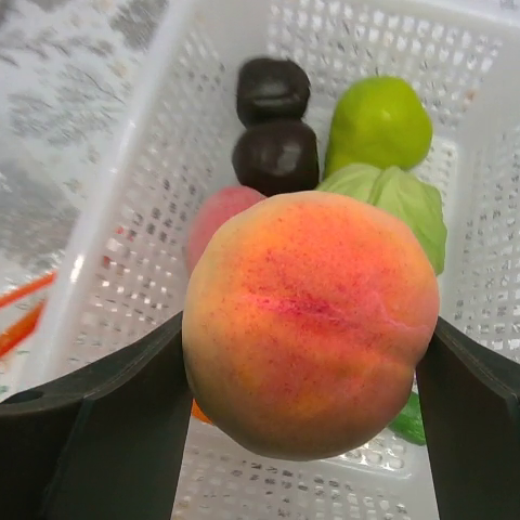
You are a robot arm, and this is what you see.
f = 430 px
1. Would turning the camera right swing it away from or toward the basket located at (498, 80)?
Toward
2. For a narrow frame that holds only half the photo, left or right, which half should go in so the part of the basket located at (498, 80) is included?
Right
